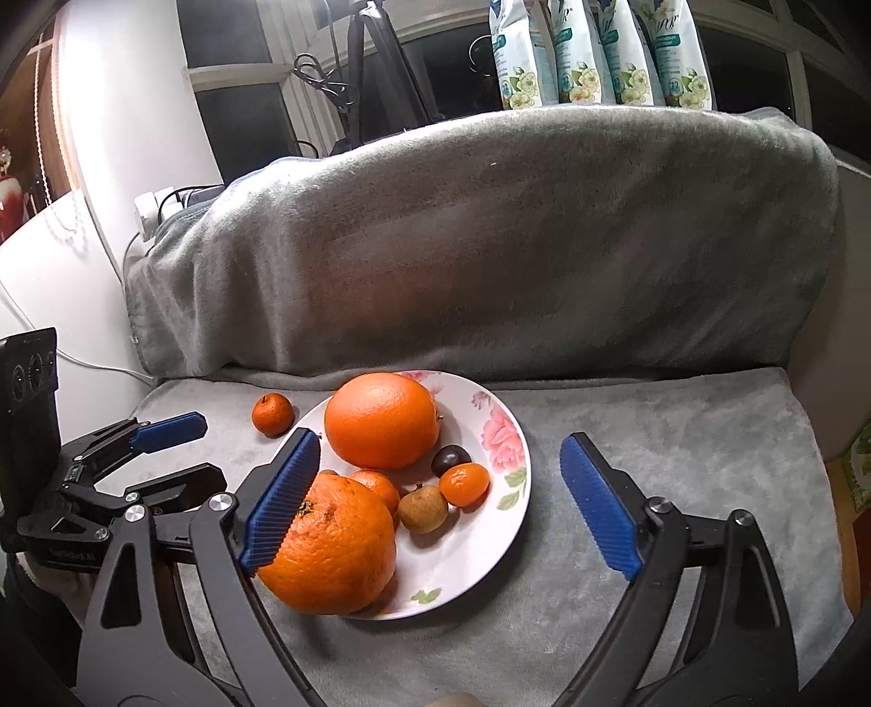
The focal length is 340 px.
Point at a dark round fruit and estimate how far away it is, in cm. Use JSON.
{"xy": [452, 455], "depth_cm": 19.6}
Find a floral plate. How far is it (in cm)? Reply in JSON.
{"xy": [442, 563], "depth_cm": 14.7}
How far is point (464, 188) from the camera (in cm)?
18.1
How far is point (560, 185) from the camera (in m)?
0.164
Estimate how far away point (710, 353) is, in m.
0.191
